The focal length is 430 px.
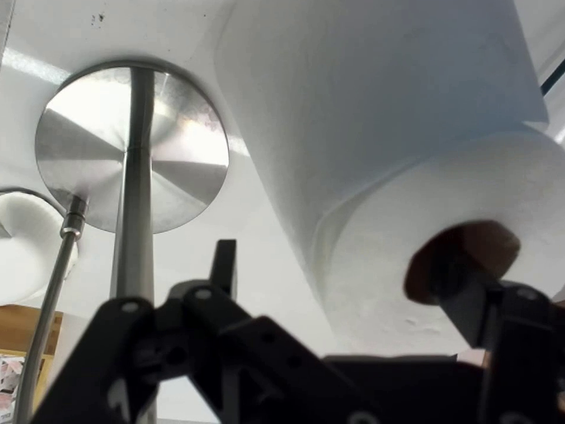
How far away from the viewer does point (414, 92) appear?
151 mm

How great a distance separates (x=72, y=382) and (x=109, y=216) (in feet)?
1.129

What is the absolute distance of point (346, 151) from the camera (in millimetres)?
153

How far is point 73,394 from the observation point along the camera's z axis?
80 mm

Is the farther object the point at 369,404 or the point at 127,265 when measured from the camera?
the point at 127,265

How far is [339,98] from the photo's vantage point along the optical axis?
166 millimetres

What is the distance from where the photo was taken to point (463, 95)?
14.7 cm

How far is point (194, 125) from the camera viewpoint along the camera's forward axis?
38.2 centimetres

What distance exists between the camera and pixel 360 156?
0.147m

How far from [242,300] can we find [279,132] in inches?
14.68

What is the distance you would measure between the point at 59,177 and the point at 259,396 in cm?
35.1

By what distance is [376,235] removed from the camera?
5.87 inches

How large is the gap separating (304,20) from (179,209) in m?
0.261

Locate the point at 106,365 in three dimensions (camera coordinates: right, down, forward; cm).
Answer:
(-3.7, 3.2, 8.8)

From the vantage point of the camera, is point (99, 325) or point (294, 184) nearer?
point (99, 325)

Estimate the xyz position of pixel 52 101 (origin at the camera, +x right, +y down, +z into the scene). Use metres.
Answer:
(-0.186, -0.089, 0.337)

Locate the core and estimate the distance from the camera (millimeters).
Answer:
[491,238], 159 millimeters

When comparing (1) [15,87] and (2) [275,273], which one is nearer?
(1) [15,87]
